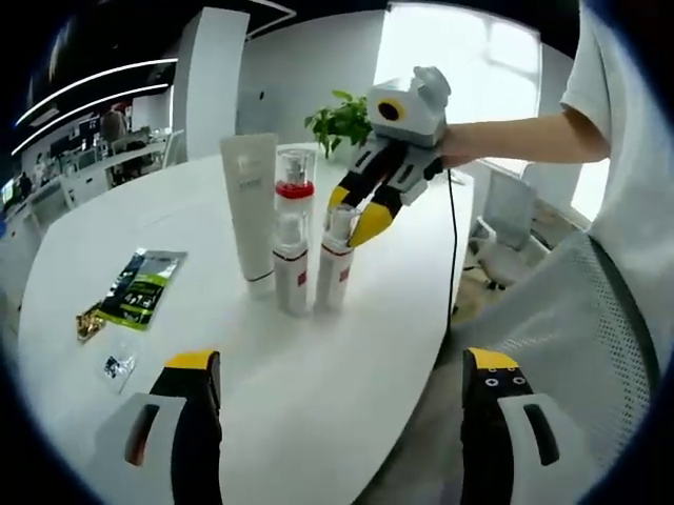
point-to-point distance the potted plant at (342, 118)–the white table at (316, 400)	96.0 centimeters
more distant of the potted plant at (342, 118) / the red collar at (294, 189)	the potted plant
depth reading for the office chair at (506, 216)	121.0 centimeters
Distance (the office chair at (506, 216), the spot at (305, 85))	268.8 centimeters
